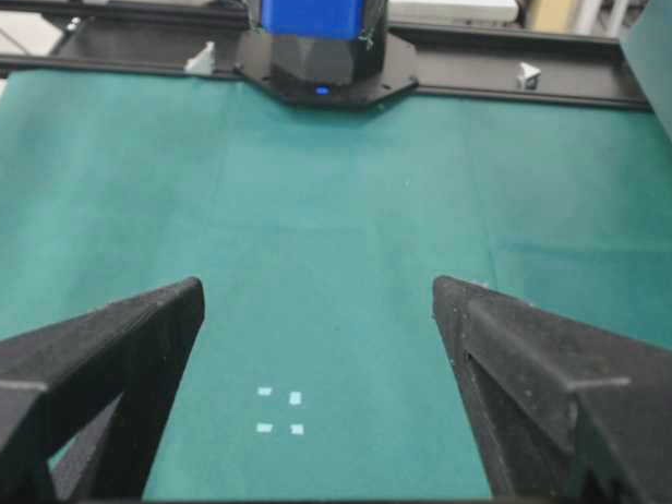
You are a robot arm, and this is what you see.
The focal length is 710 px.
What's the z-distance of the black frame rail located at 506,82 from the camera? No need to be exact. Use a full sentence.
The black frame rail located at 506,82 is at a depth of 0.78 m.
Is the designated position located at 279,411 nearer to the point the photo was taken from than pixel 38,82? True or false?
true
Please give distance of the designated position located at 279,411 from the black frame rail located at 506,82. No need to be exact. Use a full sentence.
The distance from the designated position located at 279,411 to the black frame rail located at 506,82 is 0.50 m.
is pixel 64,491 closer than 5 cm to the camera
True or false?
false
